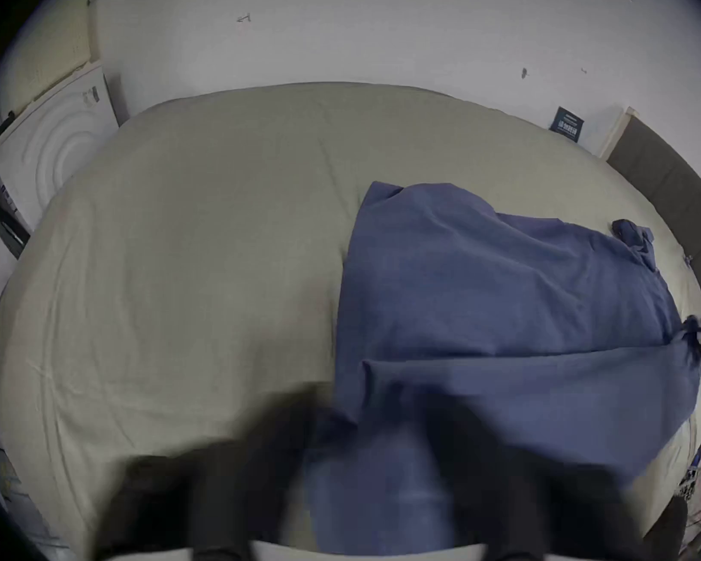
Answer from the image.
what is distance of pixel (496, 240) to the camera
[A] 7.5 inches
[B] 14.6 inches
[C] 3.8 inches
A
Which is farther out, pixel (198, 244) or pixel (410, 105)?
[A] pixel (410, 105)
[B] pixel (198, 244)
A
Need depth of pixel (324, 277) from the camera.
[A] 13.5 inches
[B] 7.3 inches
[C] 3.9 inches
B
Depth to pixel (255, 172), please.
[A] 34.5 inches
[B] 10.3 inches
[C] 23.1 inches
[D] 15.4 inches
B
i need the depth for pixel (485, 280)
[A] 54.8 inches
[B] 13.6 inches
[C] 6.8 inches
[D] 27.3 inches
C
Checking: how far is pixel (161, 277) from my camera right now?
[A] 12.1 inches
[B] 35.8 inches
[C] 20.8 inches
[D] 7.1 inches
D
